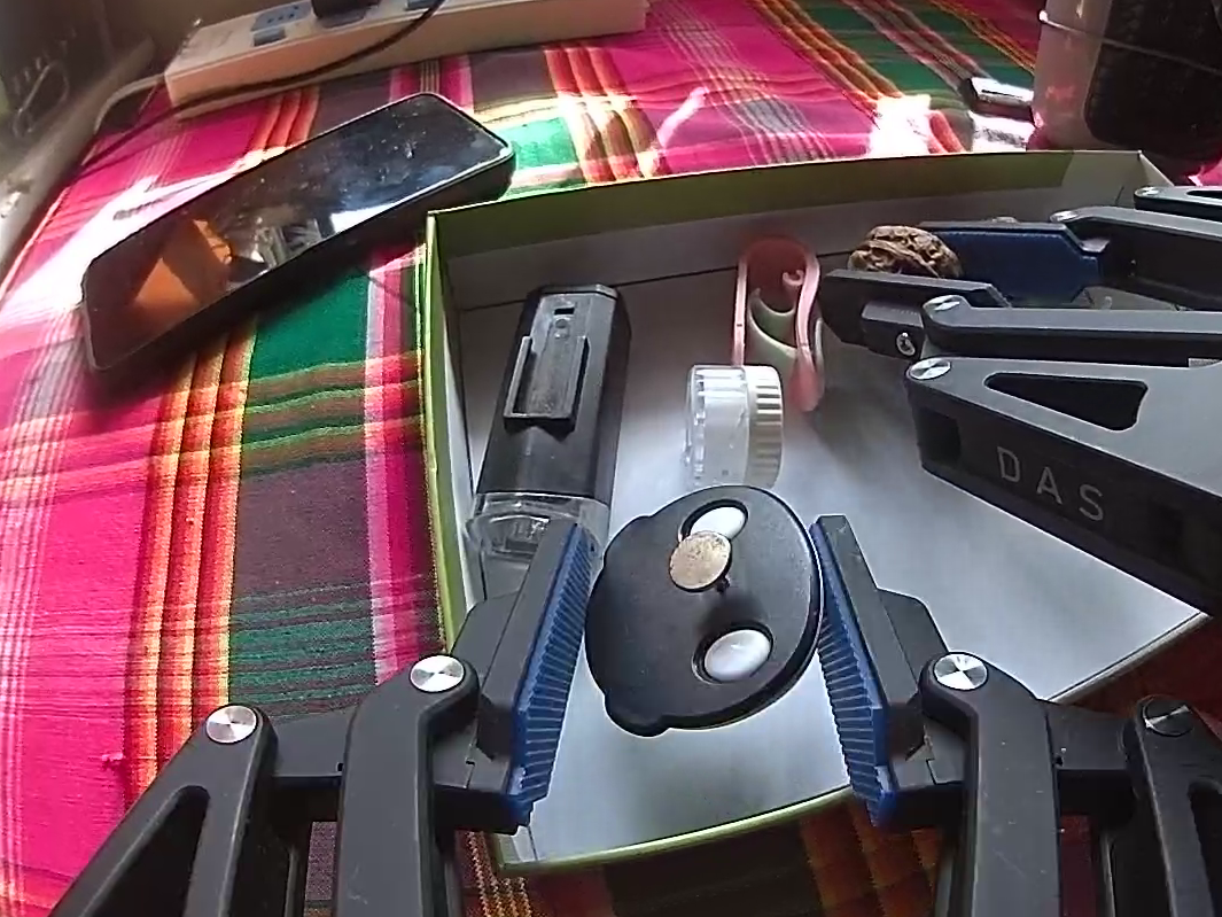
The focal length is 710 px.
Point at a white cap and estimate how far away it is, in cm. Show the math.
Pixel: (736, 403)
Opposite edges: (686, 426), (781, 426)
Apparent size = 781 - 686 = 95 px
True size: about 1.9 cm
Depth = focal length * true size / apparent size = 710 * 1.9 / 95 = 14.2 cm
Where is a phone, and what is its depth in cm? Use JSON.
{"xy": [277, 227], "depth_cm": 19.9}
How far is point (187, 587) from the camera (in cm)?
12.9
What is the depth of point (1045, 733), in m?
0.063
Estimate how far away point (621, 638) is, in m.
0.107
